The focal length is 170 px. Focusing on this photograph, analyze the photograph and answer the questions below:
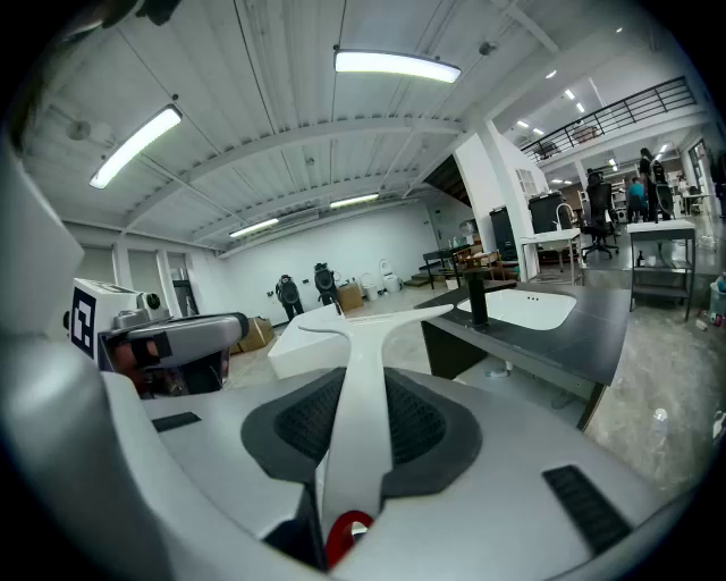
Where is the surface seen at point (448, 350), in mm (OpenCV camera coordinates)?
(497, 386, 925)

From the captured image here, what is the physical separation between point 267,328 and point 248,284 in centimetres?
174.4

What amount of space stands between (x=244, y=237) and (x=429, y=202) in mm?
6013

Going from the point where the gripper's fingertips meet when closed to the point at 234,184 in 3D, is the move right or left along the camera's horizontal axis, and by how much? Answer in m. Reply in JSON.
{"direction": "left", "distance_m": 2.130}

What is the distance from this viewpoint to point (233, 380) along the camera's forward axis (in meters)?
2.15

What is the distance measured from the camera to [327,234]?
193.16 inches

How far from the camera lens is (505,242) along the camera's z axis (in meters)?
2.52

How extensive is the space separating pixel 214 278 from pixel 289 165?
12.207 feet

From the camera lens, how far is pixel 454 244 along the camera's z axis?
3.17m

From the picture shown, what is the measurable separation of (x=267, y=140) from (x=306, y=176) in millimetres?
1297

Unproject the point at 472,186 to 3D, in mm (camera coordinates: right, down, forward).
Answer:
(2071, -1895, 2727)

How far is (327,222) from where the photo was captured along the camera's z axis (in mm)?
4883

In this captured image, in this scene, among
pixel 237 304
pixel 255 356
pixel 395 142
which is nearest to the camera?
pixel 395 142

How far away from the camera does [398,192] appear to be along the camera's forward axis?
4.75 meters

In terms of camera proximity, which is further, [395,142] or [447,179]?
[447,179]

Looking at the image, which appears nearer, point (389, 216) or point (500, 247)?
point (500, 247)

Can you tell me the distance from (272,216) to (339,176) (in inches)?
77.37

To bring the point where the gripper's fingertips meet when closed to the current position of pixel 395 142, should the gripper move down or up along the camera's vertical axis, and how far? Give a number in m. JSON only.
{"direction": "up", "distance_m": 2.538}

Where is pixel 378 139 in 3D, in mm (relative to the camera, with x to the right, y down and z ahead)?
(217, -2363, 2283)

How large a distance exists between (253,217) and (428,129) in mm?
3694

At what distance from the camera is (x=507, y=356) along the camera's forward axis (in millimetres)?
365

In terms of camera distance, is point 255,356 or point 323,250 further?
point 323,250

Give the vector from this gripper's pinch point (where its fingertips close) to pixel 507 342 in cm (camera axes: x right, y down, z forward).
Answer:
(38.7, 9.9, 26.1)

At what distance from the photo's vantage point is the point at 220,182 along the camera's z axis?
1955 millimetres

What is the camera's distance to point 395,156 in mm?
2908

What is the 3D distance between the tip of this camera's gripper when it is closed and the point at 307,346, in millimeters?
1410

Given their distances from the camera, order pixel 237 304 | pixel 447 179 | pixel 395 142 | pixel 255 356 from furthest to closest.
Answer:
pixel 237 304 → pixel 447 179 → pixel 255 356 → pixel 395 142
